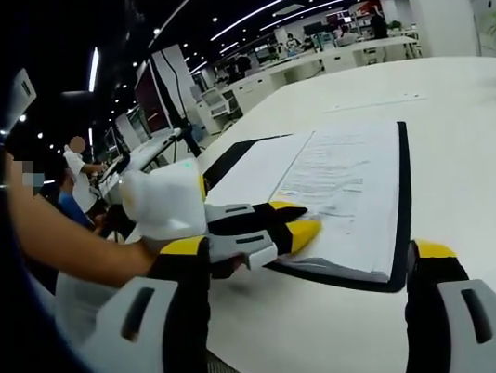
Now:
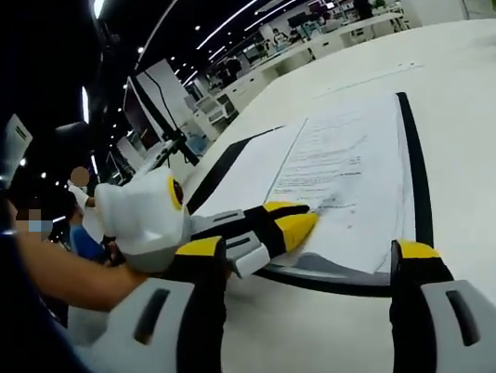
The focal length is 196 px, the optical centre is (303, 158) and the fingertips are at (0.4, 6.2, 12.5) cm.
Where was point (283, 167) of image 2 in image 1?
[288, 173]
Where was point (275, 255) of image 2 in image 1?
[282, 253]
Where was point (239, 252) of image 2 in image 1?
[253, 247]
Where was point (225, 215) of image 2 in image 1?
[235, 207]
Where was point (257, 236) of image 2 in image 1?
[270, 236]
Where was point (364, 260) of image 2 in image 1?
[361, 262]
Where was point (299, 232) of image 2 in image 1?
[305, 236]
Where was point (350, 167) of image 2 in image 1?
[352, 185]
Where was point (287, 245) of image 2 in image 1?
[293, 246]
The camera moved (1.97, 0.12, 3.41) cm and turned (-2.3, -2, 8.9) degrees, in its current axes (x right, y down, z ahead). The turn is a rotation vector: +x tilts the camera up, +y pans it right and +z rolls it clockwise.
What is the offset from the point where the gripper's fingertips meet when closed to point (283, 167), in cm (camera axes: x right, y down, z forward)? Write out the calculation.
Same point in image 1: (288, 173)
Lens distortion: small
Corrected for the turn = (288, 173) rotated by (2.3, 2, -8.9) degrees = (297, 167)
Disparity in x = 297 − 283 = 14 px
Pixels from centre = 297 − 303 = -6 px
Depth = (focal length × move right − pixels from centre × move ahead) ÷ disparity = (196 × 1.97 − (-6) × 3.41) ÷ 14 = (386.12 − (-20.46)) ÷ 14 = 406.58 ÷ 14 = 29.0 cm
Right of the camera = (x − centre x) × depth ÷ focal length = (283 − 303) × 29.0 ÷ 196 = -3.0 cm
Down from the camera = (y − centre y) × depth ÷ focal length = (167 − 158) × 29.0 ÷ 196 = 1.3 cm
Offset = (right, down, depth) − fingertips = (-3.0, 1.3, 29.0) − (0.4, 6.2, 12.5) = (-3.4, -4.9, 16.5) cm
If I closed now, would that point be between the fingertips? no
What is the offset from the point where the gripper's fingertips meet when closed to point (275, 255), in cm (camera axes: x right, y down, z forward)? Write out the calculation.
Same point in image 1: (282, 253)
Lens distortion: too large to triangulate
Depth ≈ 15.1 cm
Right of the camera ≈ -2.4 cm
Down from the camera ≈ 8.2 cm
Offset = (right, down, depth) − fingertips = (-2.4, 8.2, 15.1) − (0.4, 6.2, 12.5) = (-2.8, 2.0, 2.6) cm
If I closed now, would that point be between the fingertips? no
